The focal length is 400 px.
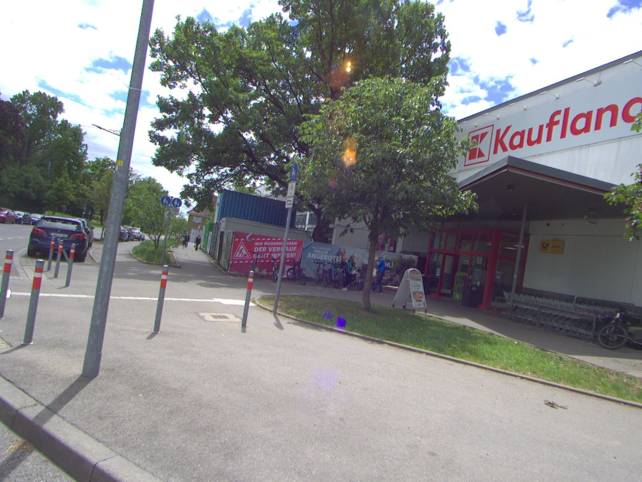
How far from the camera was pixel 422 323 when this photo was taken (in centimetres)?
1009

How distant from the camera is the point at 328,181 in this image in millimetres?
9696

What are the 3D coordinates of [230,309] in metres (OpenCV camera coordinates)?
(-1.98, 1.43, 8.64)

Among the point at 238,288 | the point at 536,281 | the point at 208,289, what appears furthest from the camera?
the point at 536,281

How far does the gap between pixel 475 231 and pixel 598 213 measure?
5.27 meters

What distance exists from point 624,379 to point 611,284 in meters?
10.1

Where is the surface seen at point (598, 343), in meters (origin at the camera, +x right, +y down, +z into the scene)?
(8.10, 2.89, 11.33)

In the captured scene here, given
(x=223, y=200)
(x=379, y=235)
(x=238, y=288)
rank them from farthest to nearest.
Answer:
(x=223, y=200), (x=238, y=288), (x=379, y=235)

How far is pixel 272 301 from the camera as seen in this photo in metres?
10.7

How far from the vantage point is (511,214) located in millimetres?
17760

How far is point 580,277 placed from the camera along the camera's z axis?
1567 cm

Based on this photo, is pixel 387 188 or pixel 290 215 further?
pixel 290 215

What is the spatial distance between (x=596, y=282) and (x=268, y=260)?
14004 millimetres

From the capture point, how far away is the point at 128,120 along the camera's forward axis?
3593 millimetres

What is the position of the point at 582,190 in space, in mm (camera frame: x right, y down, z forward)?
(7613, -1424, 11422)

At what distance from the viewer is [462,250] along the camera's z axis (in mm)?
22888

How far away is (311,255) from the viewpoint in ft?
66.5

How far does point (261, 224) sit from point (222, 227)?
9.12 ft

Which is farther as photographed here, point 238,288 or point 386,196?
point 238,288

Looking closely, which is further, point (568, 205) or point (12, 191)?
point (12, 191)

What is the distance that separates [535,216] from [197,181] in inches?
670

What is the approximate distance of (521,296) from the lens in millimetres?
14571

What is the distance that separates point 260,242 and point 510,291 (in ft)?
37.1
